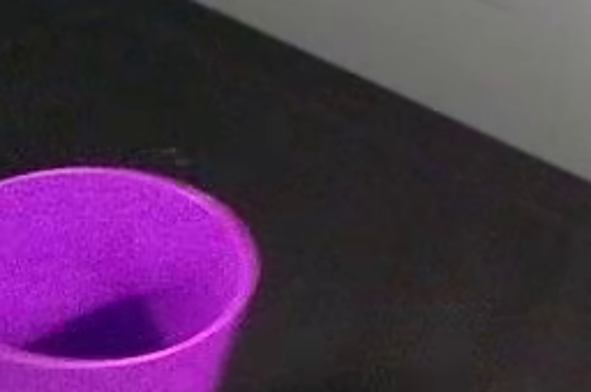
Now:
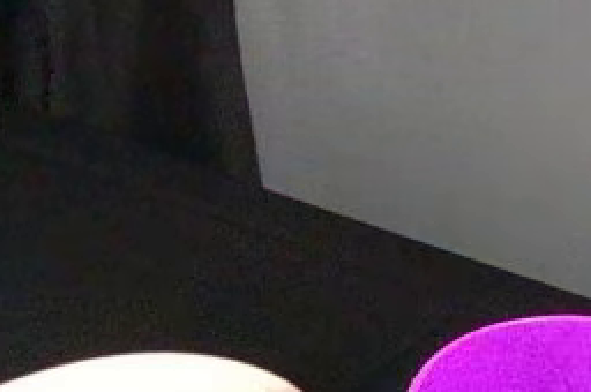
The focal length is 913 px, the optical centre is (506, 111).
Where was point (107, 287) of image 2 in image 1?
out of view
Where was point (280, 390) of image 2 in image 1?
out of view
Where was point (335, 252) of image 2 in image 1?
out of view
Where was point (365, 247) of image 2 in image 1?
out of view
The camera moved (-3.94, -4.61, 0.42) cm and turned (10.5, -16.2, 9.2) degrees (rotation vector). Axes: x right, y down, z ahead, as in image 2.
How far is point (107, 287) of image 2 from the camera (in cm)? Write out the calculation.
Same point in image 1: out of view, so can't triangulate
Depth ≈ 50.2 cm
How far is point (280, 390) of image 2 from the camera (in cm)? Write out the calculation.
Same point in image 1: out of view, so can't triangulate
Depth ≈ 29.6 cm
